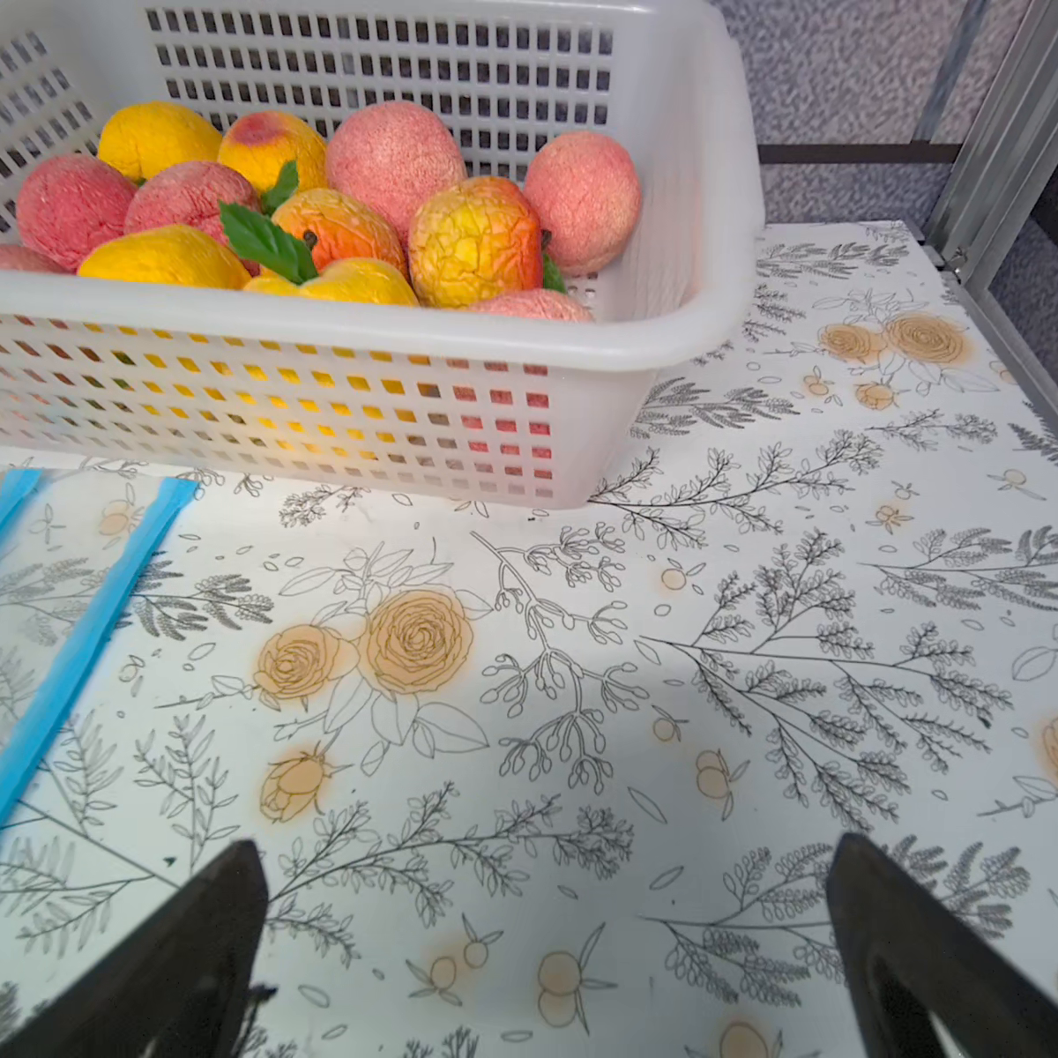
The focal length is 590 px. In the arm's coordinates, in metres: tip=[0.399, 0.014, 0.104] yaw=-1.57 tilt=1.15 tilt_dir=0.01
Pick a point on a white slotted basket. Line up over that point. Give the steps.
White slotted basket: pixel (235, 393)
Going straight down, the gripper lands at: (548, 945)
Error right in the image: about -0.104 m
Error up in the image: about 0.134 m
Image right, in the arm's axes = (cos(yaw), sin(yaw)) = (cos(-1.57), sin(-1.57)) = (0.001, -1.000)
Image up, in the arm's axes = (-sin(yaw), cos(yaw)) = (1.000, 0.001)
Move = error right * image right + error up * image up = -0.104 * (0.001, -1.000) + 0.134 * (1.000, 0.001) = (0.134, 0.104) m
Target = tip + move = (0.399, 0.014) + (0.134, 0.104) = (0.533, 0.118) m
Distance to move = sqrt(0.134^2 + 0.104^2) = 0.170 m
Already lined up (within 0.02 m)? 0.170 >= 0.02, so no
